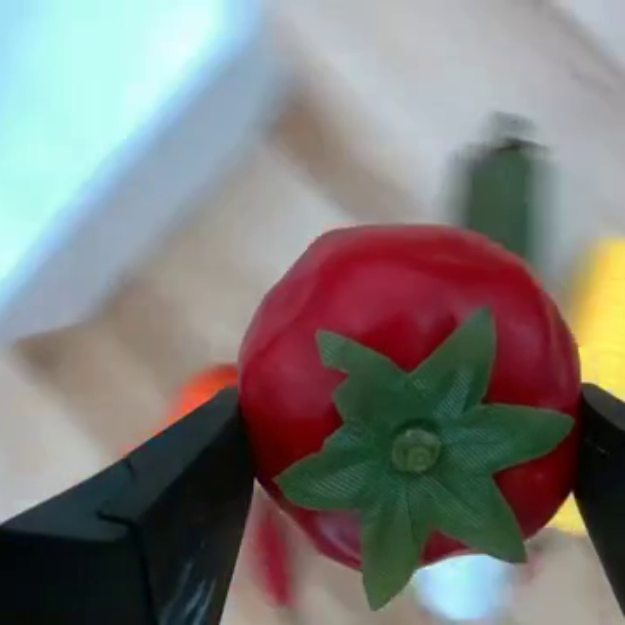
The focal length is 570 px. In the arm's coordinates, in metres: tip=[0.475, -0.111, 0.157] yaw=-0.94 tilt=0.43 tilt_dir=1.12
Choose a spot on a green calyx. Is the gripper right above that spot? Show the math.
Green calyx: at (408, 460)
Where the gripper would land: (410, 412)
Error right in the picture ≈ 0.003 m
Error up in the picture ≈ -0.003 m
Picture right, in the arm's axes = (cos(yaw), sin(yaw)) = (cos(-0.94), sin(-0.94)) = (0.590, -0.808)
Picture up, in the arm's axes = (-sin(yaw), cos(yaw)) = (0.808, 0.590)
Move = error right × picture right + error up × picture up = 0.003 × (0.590, -0.808) + (-0.003) × (0.808, 0.590) = (-0.001, -0.004) m
Target = tip + move = (0.475, -0.111) + (-0.001, -0.004) = (0.474, -0.115) m
Distance to move = √((-0.001)² + (-0.004)²) = 0.004 m
Lined up (within 0.02 m)? 0.004 < 0.02, so yes
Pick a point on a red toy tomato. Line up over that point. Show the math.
Red toy tomato: at (408, 363)
Where the gripper would land: (410, 412)
Error right in the picture ≈ 0.003 m
Error up in the picture ≈ 0.010 m
Picture right, in the arm's axes = (cos(yaw), sin(yaw)) = (cos(-0.94), sin(-0.94)) = (0.590, -0.808)
Picture up, in the arm's axes = (-sin(yaw), cos(yaw)) = (0.808, 0.590)
Move = error right × picture right + error up × picture up = 0.003 × (0.590, -0.808) + 0.010 × (0.808, 0.590) = (0.010, 0.003) m
Target = tip + move = (0.475, -0.111) + (0.010, 0.003) = (0.485, -0.108) m
Distance to move = √(0.010² + 0.003²) = 0.010 m
Lined up before the move (within 0.02 m)? 0.010 < 0.02, so yes
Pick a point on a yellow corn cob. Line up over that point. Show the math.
Yellow corn cob: at (613, 313)
Where the gripper would land: (410, 412)
Error right in the picture ≈ 0.065 m
Error up in the picture ≈ 0.022 m
Picture right, in the arm's axes = (cos(yaw), sin(yaw)) = (cos(-0.94), sin(-0.94)) = (0.590, -0.808)
Picture up, in the arm's axes = (-sin(yaw), cos(yaw)) = (0.808, 0.590)
Move = error right × picture right + error up × picture up = 0.065 × (0.590, -0.808) + 0.022 × (0.808, 0.590) = (0.056, -0.040) m
Target = tip + move = (0.475, -0.111) + (0.056, -0.040) = (0.531, -0.151) m
Distance to move = √(0.056² + (-0.040)²) = 0.069 m
Lined up before the move (within 0.02 m)? 0.069 ≥ 0.02, so no
